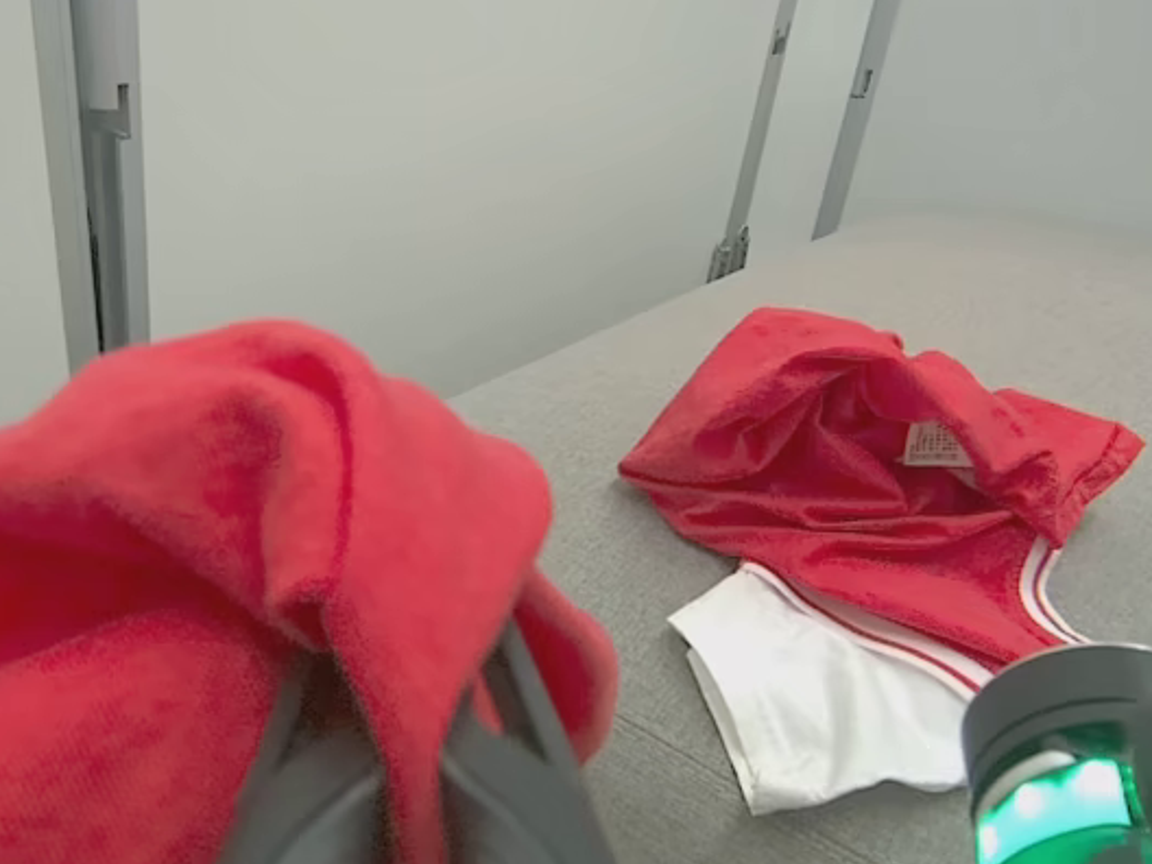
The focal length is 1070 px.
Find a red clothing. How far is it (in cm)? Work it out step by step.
Position in the image: (900, 483)
Opposite edges: (680, 394), (1056, 545)
Size in pixels = sqrt((1056 - 680)**2 + (545 - 394)**2) = 405 px
True size ~ 18.0 cm
Distance = focal length * true size / size in pixels = 1070 * 18.0 / 405 = 47.6 cm
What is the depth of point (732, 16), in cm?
128.9
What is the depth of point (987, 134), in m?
1.29
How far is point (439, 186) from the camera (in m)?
0.96
